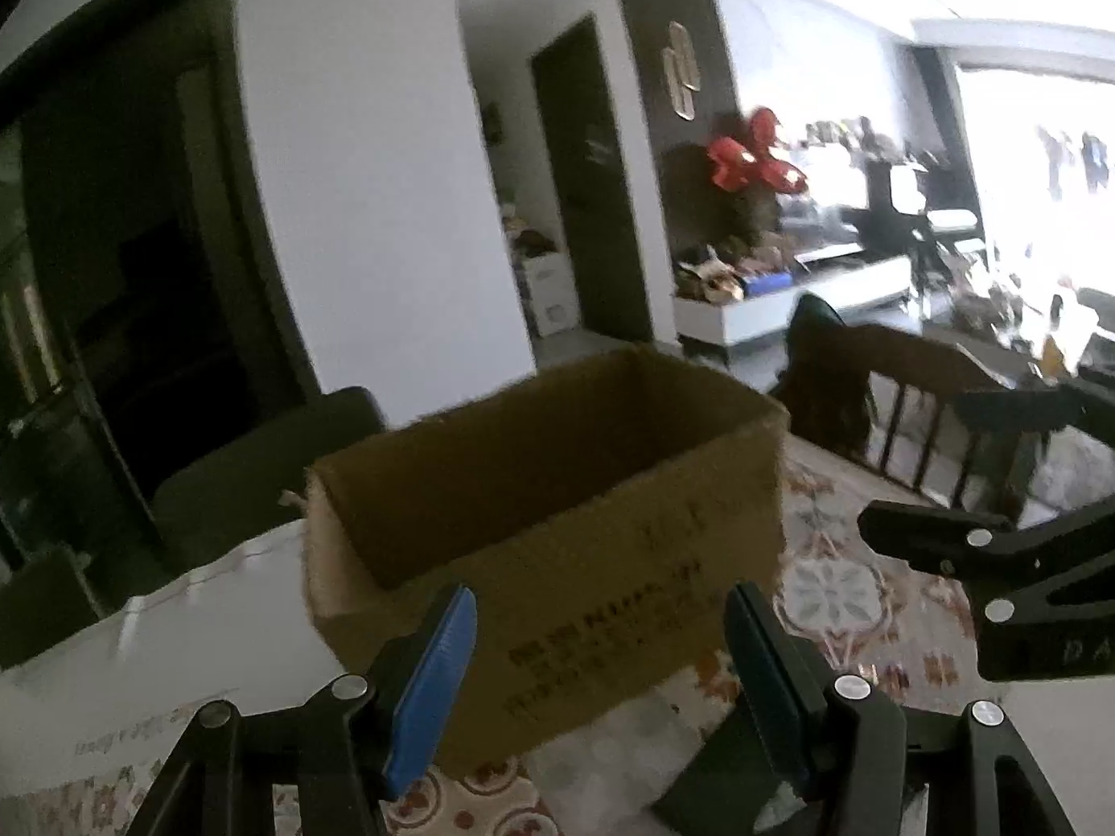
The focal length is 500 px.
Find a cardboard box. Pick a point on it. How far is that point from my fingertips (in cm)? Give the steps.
Where the fingertips would meet: at (599, 594), depth: about 13.1 cm
Cardboard box: at (598, 500), depth: about 19.1 cm
Forward = object depth - fingertip depth = 19.1 - 13.1 = 6.0 cm
Right of the fingertips: about 0.0 cm
Down from the fingertips: about -2.1 cm
Distance = sqrt(forward^2 + right^2 + down^2) = sqrt(6.0^2 + 0.0^2 + (-2.1)^2) = 6.4 cm
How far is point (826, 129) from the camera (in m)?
2.426
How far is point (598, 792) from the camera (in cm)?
22.3
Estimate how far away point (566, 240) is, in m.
3.261
